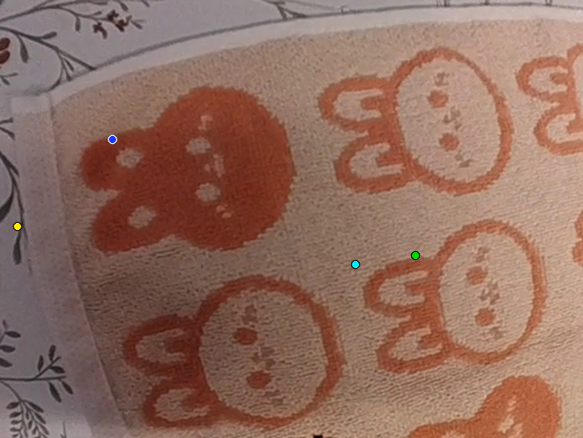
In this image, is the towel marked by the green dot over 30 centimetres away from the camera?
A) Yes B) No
B
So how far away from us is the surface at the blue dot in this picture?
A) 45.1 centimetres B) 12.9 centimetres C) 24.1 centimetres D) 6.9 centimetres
B
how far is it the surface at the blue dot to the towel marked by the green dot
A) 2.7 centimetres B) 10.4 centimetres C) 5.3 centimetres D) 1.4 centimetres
B
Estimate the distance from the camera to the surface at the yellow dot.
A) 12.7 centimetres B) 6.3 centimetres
A
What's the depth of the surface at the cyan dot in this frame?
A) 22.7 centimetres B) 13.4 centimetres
B
